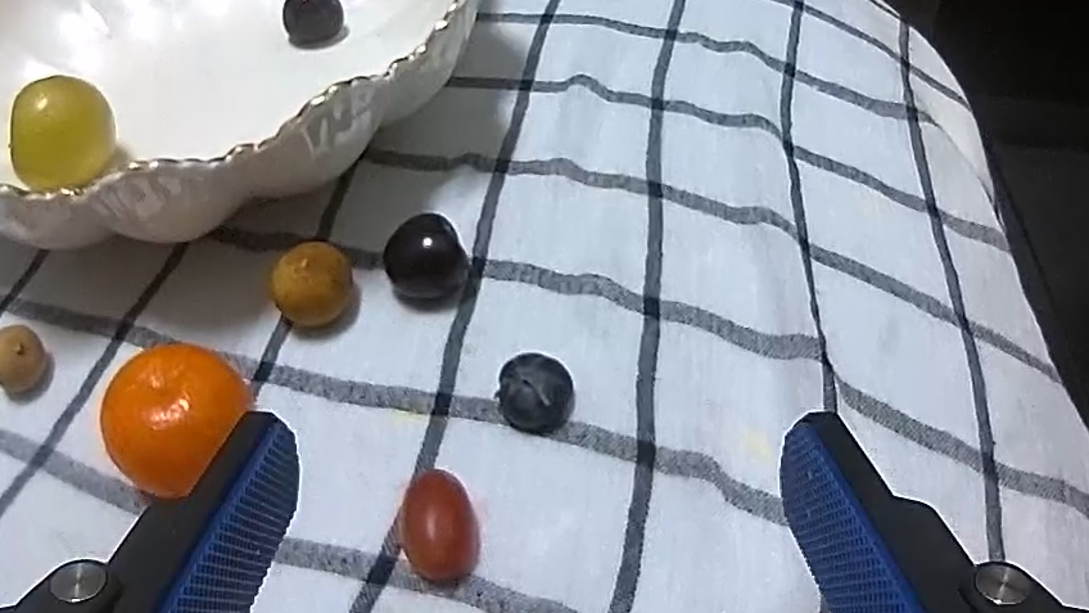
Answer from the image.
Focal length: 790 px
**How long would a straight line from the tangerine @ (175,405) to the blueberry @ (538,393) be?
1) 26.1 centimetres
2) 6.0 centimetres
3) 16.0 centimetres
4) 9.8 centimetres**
4

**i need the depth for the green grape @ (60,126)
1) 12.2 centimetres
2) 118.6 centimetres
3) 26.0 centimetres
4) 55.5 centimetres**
3

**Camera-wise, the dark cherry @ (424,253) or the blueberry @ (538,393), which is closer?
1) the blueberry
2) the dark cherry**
1

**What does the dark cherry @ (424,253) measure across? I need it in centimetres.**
2.6 centimetres

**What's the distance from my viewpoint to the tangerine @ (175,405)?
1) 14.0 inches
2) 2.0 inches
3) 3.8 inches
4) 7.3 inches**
4

